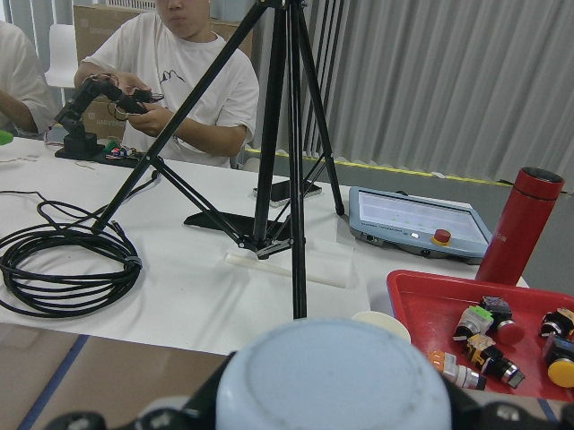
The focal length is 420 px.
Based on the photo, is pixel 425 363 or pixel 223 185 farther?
pixel 223 185

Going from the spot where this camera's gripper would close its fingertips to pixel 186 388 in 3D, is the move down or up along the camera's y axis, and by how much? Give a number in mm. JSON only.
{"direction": "down", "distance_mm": 104}

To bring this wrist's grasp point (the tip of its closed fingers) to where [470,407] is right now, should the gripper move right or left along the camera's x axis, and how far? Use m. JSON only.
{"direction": "right", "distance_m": 0.038}

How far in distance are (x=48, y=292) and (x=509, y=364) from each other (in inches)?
24.25

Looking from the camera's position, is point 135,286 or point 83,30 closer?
point 135,286

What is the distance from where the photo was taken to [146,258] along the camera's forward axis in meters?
0.686

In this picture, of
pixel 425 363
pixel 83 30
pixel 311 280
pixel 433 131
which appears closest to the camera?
pixel 425 363

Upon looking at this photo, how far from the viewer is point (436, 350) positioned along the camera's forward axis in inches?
22.35

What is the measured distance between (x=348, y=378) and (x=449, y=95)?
3.379 m

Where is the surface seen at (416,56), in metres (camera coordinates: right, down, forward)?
(0.924, -1.147, 3.018)

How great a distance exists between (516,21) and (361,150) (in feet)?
4.512

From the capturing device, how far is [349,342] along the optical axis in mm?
127

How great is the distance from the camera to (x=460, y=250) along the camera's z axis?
77.2 centimetres

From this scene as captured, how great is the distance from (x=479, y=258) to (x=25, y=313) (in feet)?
2.434

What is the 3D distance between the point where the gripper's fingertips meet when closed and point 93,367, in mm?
318

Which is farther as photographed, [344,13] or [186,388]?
[344,13]

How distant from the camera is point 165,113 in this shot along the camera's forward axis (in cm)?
129.2

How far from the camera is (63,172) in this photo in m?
0.927

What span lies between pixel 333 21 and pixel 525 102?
5.127 ft

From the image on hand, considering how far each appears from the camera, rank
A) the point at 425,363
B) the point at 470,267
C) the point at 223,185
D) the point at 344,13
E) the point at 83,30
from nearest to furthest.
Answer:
the point at 425,363
the point at 470,267
the point at 223,185
the point at 83,30
the point at 344,13

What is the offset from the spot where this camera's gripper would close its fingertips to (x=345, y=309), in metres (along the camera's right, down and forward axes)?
(0.075, 0.087, 0.477)

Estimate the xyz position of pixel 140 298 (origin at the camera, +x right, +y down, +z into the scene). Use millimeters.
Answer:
(-213, 120, 599)

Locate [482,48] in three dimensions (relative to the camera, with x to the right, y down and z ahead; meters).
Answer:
(1.380, -1.190, 2.973)

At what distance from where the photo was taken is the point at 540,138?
10.613 ft

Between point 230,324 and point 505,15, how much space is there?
125.14 inches

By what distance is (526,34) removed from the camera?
9.579ft

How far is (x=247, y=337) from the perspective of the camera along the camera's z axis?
0.560 meters
